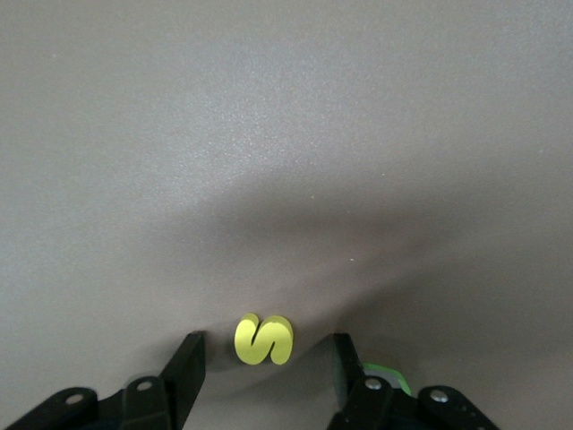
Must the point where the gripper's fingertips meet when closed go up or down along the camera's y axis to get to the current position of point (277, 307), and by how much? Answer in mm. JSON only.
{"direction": "up", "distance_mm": 24}

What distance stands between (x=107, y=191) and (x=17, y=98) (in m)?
0.054

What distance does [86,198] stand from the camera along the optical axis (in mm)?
149

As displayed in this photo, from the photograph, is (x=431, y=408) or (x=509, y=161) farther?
(x=509, y=161)

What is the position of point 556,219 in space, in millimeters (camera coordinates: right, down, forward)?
(110, 0, 142)

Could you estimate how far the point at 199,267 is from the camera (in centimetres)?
15.0

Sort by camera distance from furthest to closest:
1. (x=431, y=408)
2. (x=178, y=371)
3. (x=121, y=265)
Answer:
1. (x=121, y=265)
2. (x=178, y=371)
3. (x=431, y=408)

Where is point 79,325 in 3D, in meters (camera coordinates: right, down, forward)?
(-0.095, 0.048, 0.155)

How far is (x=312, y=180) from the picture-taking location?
0.473ft

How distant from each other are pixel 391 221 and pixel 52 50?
158 millimetres

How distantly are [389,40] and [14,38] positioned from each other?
154 millimetres

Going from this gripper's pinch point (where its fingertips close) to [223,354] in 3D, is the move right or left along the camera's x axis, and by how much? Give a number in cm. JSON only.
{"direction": "left", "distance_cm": 1.9}

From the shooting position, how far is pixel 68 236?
0.495 ft

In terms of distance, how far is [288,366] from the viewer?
6.03 inches

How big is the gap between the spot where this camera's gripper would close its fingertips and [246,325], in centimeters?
2.6

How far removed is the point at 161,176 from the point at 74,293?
0.067m

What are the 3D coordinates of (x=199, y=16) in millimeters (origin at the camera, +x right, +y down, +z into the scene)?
(-36, -82, 139)

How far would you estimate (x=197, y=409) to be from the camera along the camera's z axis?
0.157m

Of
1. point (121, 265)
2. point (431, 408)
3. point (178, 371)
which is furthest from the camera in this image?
point (121, 265)

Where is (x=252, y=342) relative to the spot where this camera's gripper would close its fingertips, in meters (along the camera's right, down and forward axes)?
(-0.005, -0.010, -0.017)

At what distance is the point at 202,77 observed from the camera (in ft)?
0.464

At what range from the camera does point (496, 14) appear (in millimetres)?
134

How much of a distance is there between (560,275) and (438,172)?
2.67 inches

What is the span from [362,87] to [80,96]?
4.61 inches

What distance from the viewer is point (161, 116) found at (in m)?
0.144

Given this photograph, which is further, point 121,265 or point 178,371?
point 121,265
